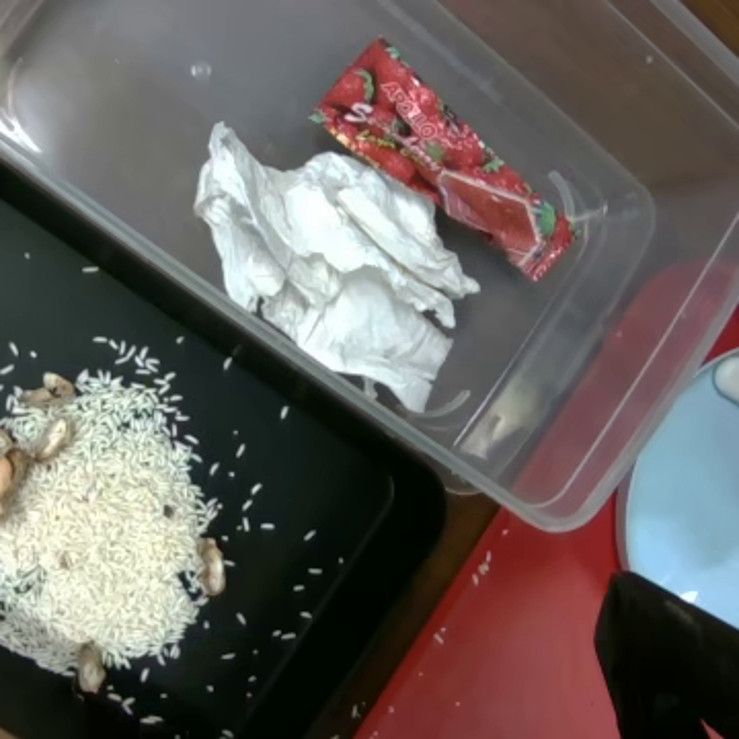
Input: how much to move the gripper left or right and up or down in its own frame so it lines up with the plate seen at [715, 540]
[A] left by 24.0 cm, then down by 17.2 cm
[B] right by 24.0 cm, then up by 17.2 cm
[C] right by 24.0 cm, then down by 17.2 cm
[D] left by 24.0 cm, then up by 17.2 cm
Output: C
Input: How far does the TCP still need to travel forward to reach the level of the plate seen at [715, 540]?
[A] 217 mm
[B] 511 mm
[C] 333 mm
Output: A
